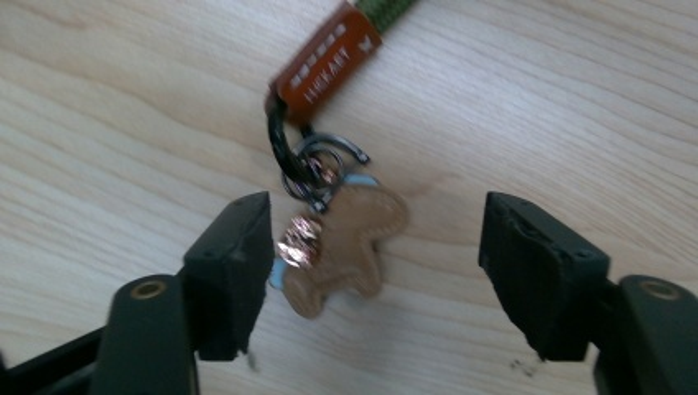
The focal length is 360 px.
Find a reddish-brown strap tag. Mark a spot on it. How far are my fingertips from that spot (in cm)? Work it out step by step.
Where the fingertips would meet: pixel (376, 218), depth: about 11.2 cm
Reddish-brown strap tag: pixel (344, 41), depth: about 10.1 cm
Forward = object depth - fingertip depth = 10.1 - 11.2 = -1.1 cm
Right of the fingertips: about -1.0 cm
Down from the fingertips: about -5.0 cm
Total distance = sqrt(forward^2 + right^2 + down^2) = sqrt((-1.1)^2 + (-1.0)^2 + (-5.0)^2) = 5.2 cm
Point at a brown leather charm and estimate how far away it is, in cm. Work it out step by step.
Pixel: (364, 218)
Opposite edges: (310, 317), (387, 190)
Apparent span = sqrt((387 - 310)^2 + (317 - 190)^2) = 149 px
Real span: about 5.6 cm
Distance from the camera = focal length * real span / apparent span = 360 * 5.6 / 149 = 13.5 cm
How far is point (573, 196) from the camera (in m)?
0.129
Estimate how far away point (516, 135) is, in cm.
12.5
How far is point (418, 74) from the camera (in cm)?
12.1
